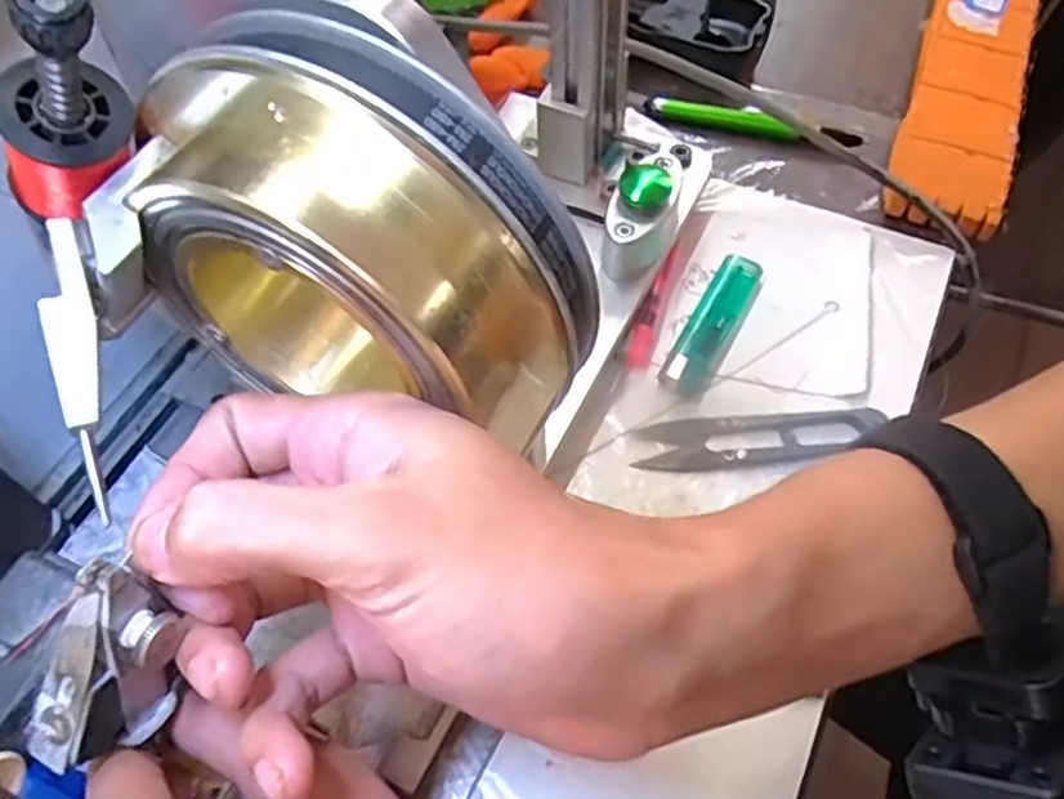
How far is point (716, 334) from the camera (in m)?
0.374
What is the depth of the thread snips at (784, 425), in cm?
34.9
